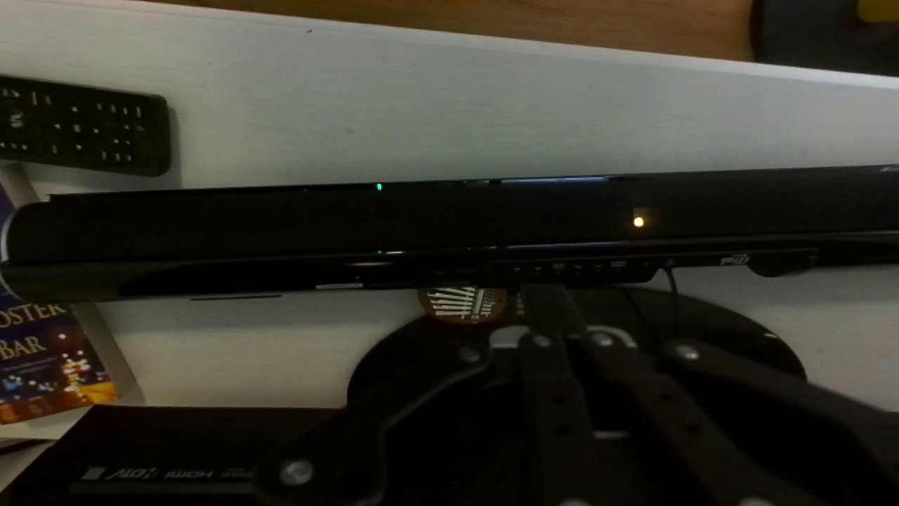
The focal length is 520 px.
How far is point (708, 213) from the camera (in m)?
0.333
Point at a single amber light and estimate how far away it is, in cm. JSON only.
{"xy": [639, 223], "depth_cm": 33.0}
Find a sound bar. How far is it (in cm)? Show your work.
Pixel: (246, 225)
Edges: (447, 180), (451, 284)
Size in the image = √((451 - 447)² + (284 - 180)²) = 104 px
True size ≈ 7.1 cm
Distance = focal length · true size / size in the image = 520 · 7.1 / 104 = 35.5 cm
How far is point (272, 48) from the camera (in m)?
0.355
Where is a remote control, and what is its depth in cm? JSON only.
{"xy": [84, 126], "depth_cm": 34.6}
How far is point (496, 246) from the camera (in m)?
0.321
